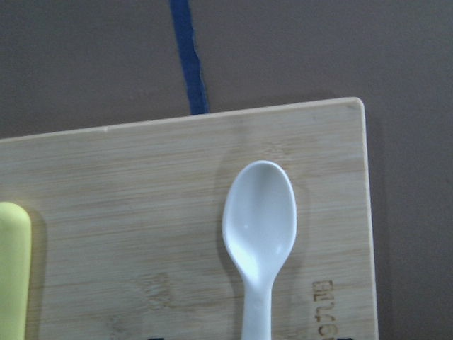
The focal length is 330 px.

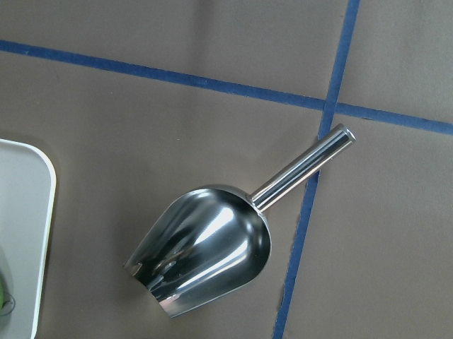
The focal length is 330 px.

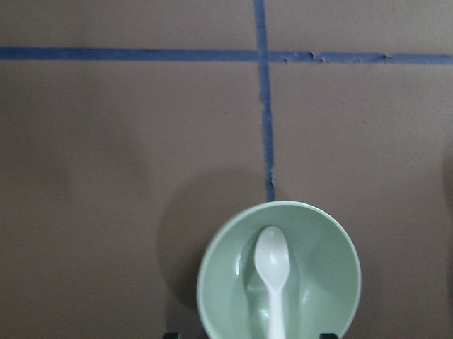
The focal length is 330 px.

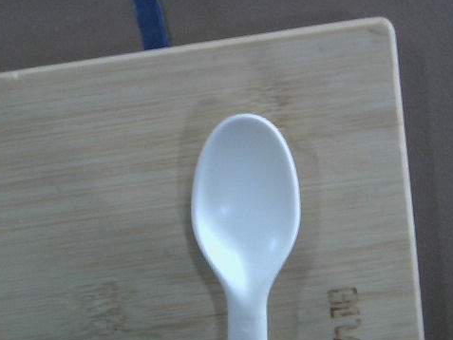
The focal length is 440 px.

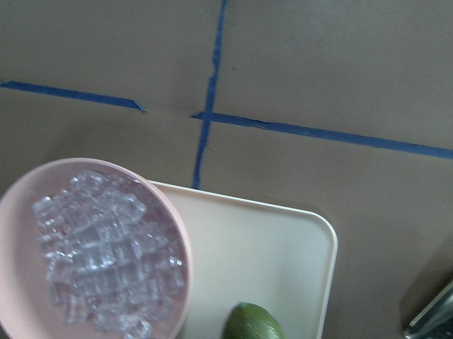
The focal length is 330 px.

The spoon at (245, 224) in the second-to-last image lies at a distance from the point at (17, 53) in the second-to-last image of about 9.7 cm.
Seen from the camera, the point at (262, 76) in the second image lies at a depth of 29.8 cm.
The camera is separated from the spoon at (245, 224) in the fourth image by 13.9 cm.
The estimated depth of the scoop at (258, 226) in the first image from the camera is 14.7 cm.
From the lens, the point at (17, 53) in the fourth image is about 15.1 cm away.
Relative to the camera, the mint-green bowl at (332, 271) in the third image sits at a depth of 29.3 cm.
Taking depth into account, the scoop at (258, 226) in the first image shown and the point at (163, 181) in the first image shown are 4.9 cm apart.
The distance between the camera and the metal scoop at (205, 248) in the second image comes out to 28.8 cm.
